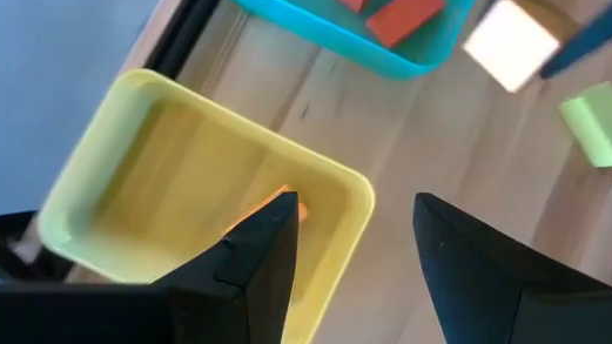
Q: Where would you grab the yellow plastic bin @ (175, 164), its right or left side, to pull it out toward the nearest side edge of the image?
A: Left.
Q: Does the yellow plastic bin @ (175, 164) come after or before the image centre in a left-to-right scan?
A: Before.
